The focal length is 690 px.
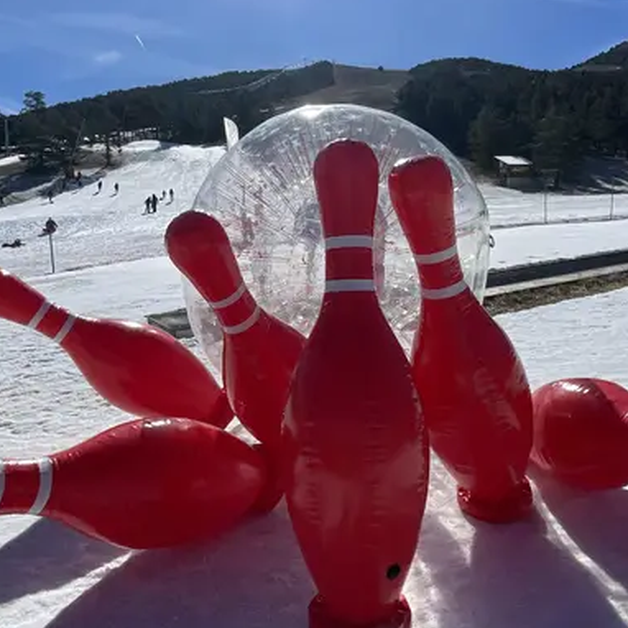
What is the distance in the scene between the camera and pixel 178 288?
8727 mm

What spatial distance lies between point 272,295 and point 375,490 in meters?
1.30

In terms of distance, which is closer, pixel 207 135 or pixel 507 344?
pixel 507 344

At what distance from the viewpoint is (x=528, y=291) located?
7.83 m

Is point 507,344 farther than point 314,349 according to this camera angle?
Yes

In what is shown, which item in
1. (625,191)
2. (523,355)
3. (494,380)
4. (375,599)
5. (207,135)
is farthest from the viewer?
(207,135)

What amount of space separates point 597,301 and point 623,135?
6092cm

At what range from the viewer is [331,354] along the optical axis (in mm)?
2020

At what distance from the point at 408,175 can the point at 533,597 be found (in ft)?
4.56

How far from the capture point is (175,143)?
67571 millimetres

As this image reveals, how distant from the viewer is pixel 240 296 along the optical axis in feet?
8.83

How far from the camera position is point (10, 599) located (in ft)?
7.97

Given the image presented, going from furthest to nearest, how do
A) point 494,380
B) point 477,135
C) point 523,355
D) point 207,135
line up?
point 207,135 → point 477,135 → point 523,355 → point 494,380

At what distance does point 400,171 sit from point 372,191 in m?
0.25

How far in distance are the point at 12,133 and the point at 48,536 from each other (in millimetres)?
75135

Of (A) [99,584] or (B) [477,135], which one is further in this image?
(B) [477,135]

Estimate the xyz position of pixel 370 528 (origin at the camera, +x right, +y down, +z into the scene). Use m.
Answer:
(0.16, 0.58, 1.97)

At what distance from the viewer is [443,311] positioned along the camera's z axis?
247 cm

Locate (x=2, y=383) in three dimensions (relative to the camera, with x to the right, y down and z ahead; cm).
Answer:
(-215, 47, 491)

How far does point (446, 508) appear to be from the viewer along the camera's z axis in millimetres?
2839

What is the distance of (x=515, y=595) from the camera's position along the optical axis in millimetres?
2246

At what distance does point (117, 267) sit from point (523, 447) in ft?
34.0

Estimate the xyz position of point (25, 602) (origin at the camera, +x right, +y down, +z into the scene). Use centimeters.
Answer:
(-94, 93, 240)
